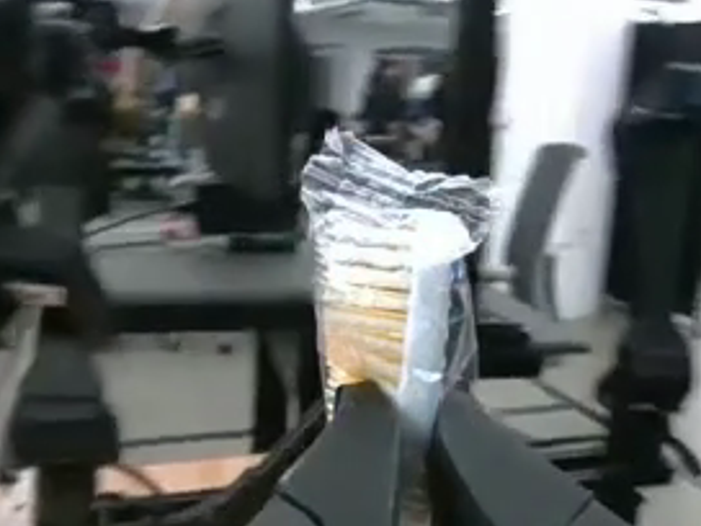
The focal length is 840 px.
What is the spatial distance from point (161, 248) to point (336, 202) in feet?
4.129

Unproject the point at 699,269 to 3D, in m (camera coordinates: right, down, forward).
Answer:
(0.377, 0.007, 0.911)

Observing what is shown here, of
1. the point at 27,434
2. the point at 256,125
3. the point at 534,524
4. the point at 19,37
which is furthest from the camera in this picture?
the point at 256,125

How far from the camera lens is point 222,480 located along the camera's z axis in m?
0.848

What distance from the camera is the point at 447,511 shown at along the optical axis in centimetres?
8.6

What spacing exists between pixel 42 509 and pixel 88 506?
39 mm

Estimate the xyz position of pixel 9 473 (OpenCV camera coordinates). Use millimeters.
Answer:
(-334, 205, 799)

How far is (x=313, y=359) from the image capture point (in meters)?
1.177

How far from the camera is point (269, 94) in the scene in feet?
3.539

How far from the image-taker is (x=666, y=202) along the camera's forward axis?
896 mm

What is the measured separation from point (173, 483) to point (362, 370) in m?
0.781

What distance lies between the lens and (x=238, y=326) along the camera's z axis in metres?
1.124

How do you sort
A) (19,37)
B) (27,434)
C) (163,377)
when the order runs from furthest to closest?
(163,377) → (27,434) → (19,37)

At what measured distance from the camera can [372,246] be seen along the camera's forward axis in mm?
111

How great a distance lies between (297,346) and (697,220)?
21.69 inches

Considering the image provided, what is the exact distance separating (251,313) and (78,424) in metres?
0.451

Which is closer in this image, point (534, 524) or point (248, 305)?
point (534, 524)

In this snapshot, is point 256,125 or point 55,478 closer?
point 55,478

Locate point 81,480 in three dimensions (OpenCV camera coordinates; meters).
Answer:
(-0.236, 0.191, 0.719)

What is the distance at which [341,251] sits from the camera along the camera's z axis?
0.112m

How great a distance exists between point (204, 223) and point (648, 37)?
3.708 m

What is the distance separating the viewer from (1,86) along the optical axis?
0.392 meters

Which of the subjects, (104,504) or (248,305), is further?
(248,305)
